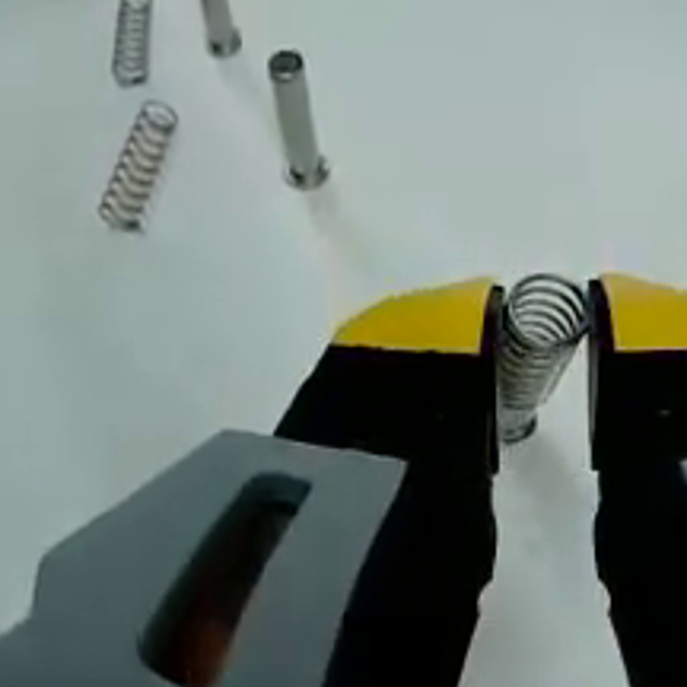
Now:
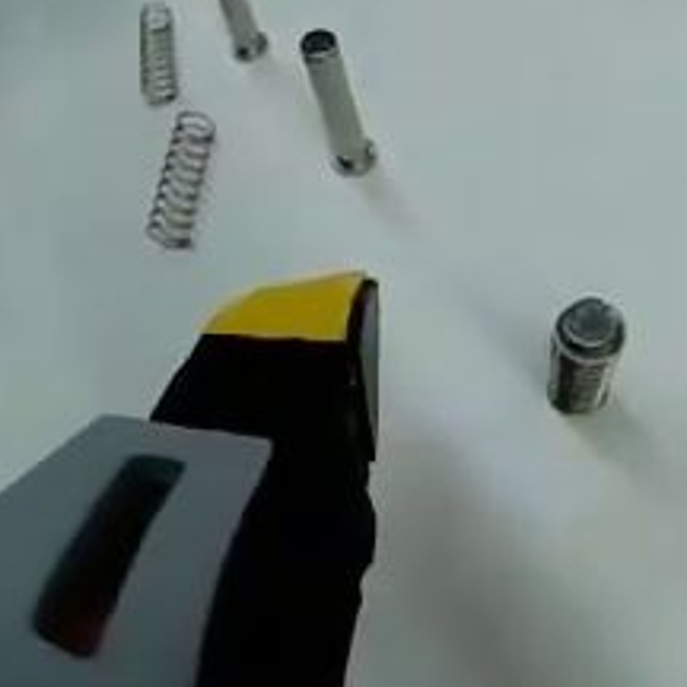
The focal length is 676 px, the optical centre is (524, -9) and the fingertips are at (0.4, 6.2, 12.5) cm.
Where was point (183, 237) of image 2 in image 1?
[131, 220]
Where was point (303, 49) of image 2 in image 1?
[271, 67]
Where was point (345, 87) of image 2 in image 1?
[305, 107]
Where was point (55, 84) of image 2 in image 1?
[30, 46]
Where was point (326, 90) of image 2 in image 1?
[287, 106]
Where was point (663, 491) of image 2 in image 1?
[569, 520]
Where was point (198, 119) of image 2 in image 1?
[162, 108]
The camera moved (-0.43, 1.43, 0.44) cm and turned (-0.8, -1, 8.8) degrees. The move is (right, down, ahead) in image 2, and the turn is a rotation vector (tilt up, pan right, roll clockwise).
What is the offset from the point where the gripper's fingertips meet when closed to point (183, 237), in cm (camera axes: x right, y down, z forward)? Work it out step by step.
In image 1: (131, 220)
Lens distortion: too large to triangulate
Depth ≈ 20.0 cm
Right of the camera ≈ -11.7 cm
Down from the camera ≈ 8.5 cm
Offset = (right, down, depth) − fingertips = (-11.7, 8.5, 20.0) − (0.4, 6.2, 12.5) = (-12.1, 2.3, 7.5) cm
Would closing now pinch that exact spot? no
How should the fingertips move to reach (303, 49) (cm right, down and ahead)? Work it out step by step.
In image 1: (271, 67)
Lens distortion: too large to triangulate
Depth ≈ 19.4 cm
Right of the camera ≈ -6.6 cm
Down from the camera ≈ 1.7 cm
Offset = (right, down, depth) − fingertips = (-6.6, 1.7, 19.4) − (0.4, 6.2, 12.5) = (-7.0, -4.5, 6.9) cm
Would closing now pinch that exact spot? no
